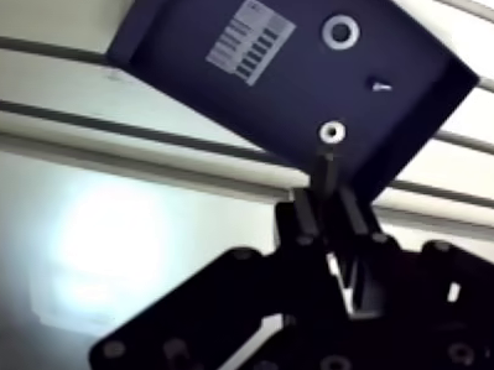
Compute the depth of the dark bolt at pixel [329, 171] in camera coordinates.

~0.168 metres

Where in the image can you see the barcode label?

[253, 38]

Is there a small screw in view? (Y/N)

Y

